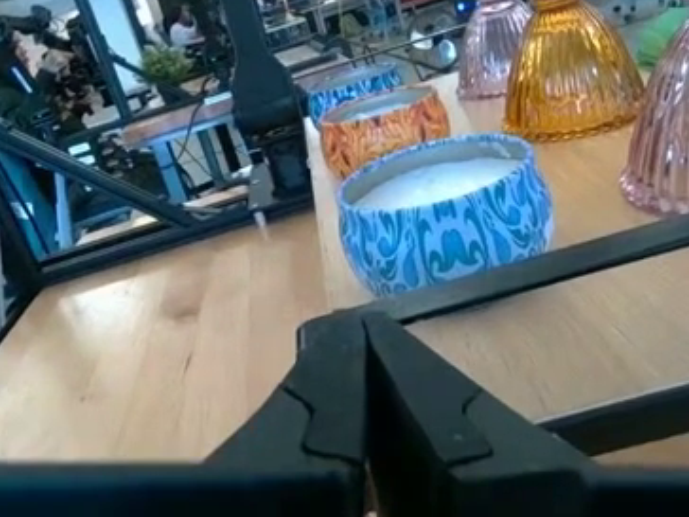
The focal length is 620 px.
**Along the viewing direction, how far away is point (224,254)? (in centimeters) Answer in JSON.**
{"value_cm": 68.5}

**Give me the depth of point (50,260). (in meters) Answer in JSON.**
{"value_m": 0.778}

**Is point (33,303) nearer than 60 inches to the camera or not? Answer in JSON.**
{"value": true}

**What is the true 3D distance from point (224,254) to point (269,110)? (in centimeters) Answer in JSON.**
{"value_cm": 17.2}

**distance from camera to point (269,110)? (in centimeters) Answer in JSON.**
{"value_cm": 69.7}

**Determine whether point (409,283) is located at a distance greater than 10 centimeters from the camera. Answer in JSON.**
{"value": true}

